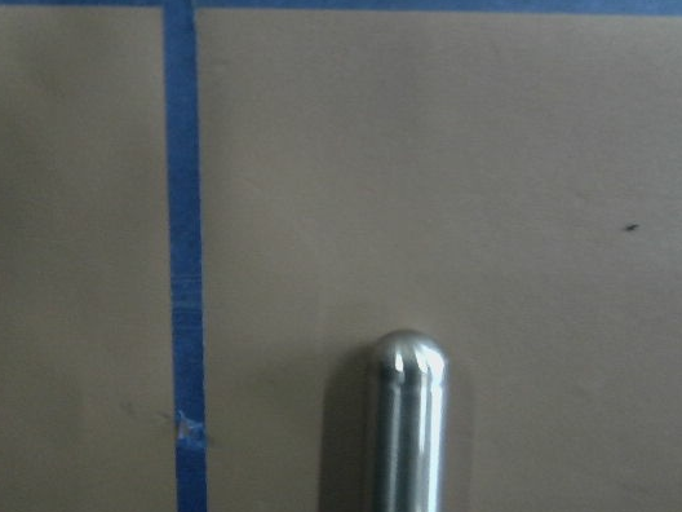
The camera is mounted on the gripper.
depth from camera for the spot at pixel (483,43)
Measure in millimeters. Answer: Depth: 180 millimeters.
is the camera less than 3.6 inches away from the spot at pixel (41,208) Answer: No.
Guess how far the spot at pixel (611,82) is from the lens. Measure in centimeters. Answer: Around 18.3 centimeters.
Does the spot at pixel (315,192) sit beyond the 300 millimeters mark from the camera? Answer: No.
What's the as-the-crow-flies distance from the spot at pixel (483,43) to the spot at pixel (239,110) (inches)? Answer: About 2.9 inches.
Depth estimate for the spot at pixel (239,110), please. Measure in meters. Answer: Approximately 0.178 meters.
